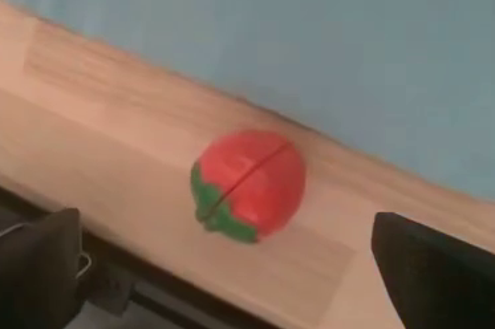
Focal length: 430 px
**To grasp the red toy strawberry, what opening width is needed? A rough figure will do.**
44 millimetres.

